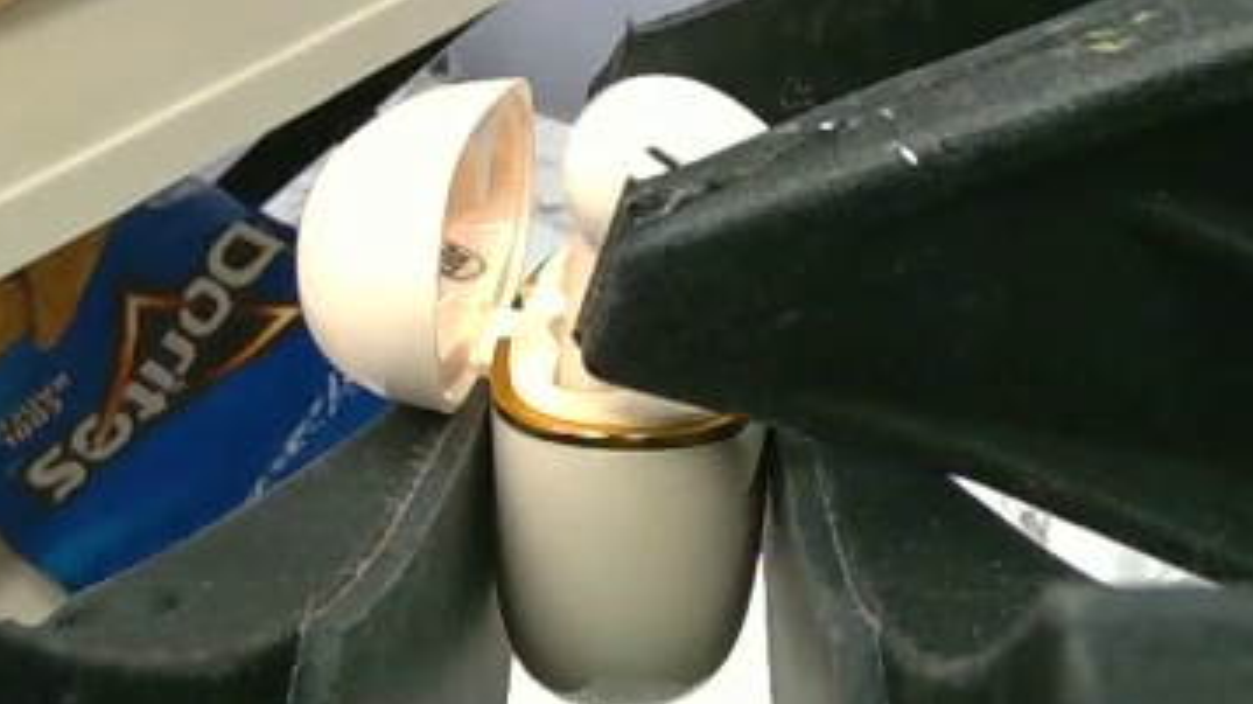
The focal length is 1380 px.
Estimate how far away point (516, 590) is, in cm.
10.8
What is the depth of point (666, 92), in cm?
10.2
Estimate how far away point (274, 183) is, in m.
0.660
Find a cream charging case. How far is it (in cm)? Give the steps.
Position in the image: (628, 492)
Edge pixels: (373, 124), (717, 664)
Apparent size = sqrt((717 - 373)^2 + (664 - 124)^2) = 640 px
Actual size ≈ 5.1 cm
Depth = focal length * actual size / apparent size = 1380 * 5.1 / 640 = 11.0 cm
